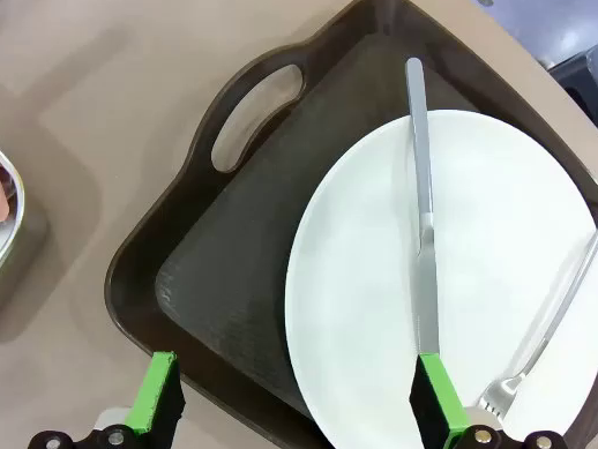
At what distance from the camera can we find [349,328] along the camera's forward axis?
23.5 cm

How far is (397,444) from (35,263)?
9.70 inches

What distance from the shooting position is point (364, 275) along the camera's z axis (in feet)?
0.795

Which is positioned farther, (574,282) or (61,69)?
(574,282)

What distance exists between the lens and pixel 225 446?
0.222 m

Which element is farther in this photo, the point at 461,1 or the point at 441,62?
the point at 461,1

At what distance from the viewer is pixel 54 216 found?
0.748 feet

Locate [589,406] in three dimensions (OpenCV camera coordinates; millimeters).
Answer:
(247, 152, 271)

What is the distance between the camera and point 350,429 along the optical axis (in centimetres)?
21.8

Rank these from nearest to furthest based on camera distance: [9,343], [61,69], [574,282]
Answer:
[9,343]
[61,69]
[574,282]

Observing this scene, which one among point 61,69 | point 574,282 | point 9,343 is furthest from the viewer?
point 574,282

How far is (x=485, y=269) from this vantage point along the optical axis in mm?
261

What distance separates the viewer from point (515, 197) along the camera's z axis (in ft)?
0.884

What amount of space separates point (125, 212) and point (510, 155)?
0.259m

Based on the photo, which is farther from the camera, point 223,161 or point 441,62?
point 441,62

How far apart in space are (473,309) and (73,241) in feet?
0.842

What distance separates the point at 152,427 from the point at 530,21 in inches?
64.07

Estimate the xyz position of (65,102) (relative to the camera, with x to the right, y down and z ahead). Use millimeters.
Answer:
(-155, -82, 240)

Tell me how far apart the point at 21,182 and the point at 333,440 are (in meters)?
0.214

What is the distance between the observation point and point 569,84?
1.044 meters

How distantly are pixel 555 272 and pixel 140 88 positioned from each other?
1.042 ft

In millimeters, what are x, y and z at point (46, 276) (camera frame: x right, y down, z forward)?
(-153, 30, 221)

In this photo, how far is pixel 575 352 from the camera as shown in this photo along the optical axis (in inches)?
10.14
